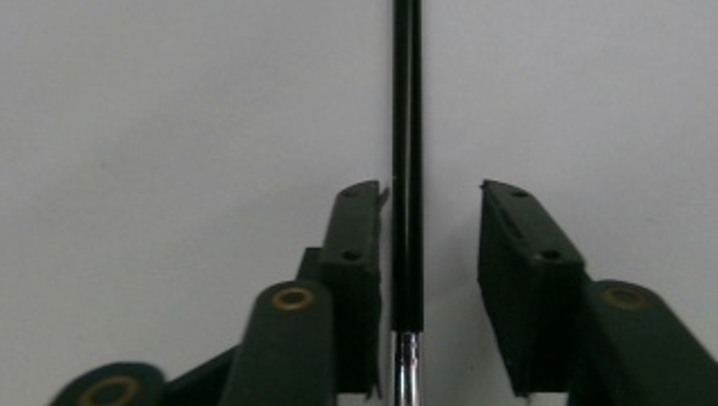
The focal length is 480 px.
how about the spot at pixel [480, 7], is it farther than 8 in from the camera no
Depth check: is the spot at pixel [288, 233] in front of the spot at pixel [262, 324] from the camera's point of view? no
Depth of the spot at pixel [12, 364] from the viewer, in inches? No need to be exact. Around 4 in.
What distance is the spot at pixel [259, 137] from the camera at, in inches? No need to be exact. It's roughly 5 in from the lens.
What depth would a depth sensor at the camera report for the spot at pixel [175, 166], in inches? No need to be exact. Maybe 5 in.
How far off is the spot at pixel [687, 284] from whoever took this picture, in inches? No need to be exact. Close to 4 in.
